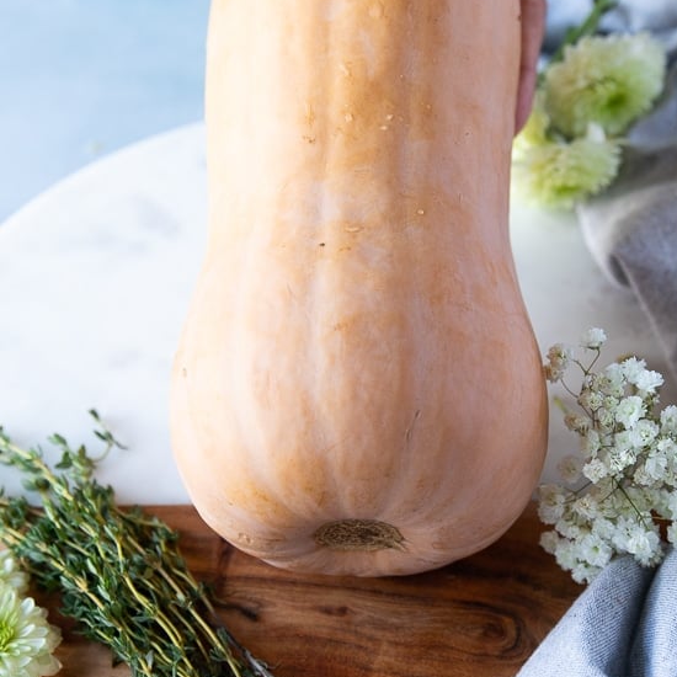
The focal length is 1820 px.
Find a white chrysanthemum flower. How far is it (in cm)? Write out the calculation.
Location: (604, 83)
Endpoints: (547, 112), (665, 53)
Size in the image = sqrt((665 - 547)**2 + (112 - 53)**2) = 132 px
True size ~ 5.2 cm
Distance from the camera = focal length * true size / size in the image = 1820 * 5.2 / 132 = 71.7 cm
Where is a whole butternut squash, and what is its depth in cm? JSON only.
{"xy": [358, 239], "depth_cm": 56.9}
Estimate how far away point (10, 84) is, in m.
0.828
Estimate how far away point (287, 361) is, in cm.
55.6
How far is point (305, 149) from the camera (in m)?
0.584
